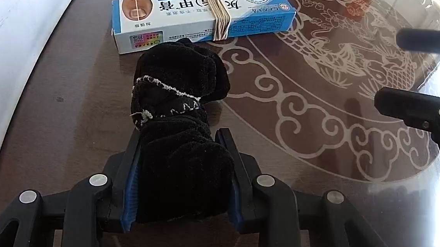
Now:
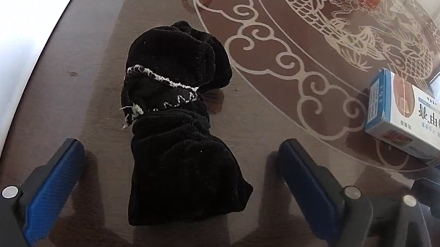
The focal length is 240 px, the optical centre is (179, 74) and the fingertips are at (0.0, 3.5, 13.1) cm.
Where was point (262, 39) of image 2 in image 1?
[241, 63]
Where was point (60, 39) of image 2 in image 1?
[47, 64]
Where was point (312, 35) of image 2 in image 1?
[291, 56]
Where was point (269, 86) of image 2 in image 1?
[247, 109]
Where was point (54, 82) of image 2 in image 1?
[42, 108]
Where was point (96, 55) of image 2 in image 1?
[81, 82]
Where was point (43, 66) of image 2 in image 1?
[31, 92]
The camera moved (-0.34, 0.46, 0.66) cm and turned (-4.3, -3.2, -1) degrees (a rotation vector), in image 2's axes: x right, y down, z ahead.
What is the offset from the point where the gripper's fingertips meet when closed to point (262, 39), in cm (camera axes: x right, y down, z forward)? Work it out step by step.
Same point in image 1: (241, 63)
Lens distortion: small
Without the rotation = (241, 63) rotated by (4.3, 3.2, 1) degrees = (256, 46)
Shift in y = 46 - 39 = 7 px, too small to triangulate
Estimated depth ≈ 16.0 cm
Right of the camera ≈ 5.8 cm
Down from the camera ≈ -2.5 cm
From the fingertips = (right, down, depth) - fingertips = (5.8, -2.5, 16.0) - (0.0, 3.5, 13.1) = (5.8, -6.0, 2.9) cm
Between the fingers? no
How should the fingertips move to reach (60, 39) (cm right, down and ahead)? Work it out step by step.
Same point in image 1: (47, 64)
Lens distortion: too large to triangulate
Estimated depth ≈ 16.4 cm
Right of the camera ≈ -9.0 cm
Down from the camera ≈ -2.7 cm
From the fingertips = (right, down, depth) - fingertips = (-9.0, -2.7, 16.4) - (0.0, 3.5, 13.1) = (-9.0, -6.2, 3.3) cm
Between the fingers? no
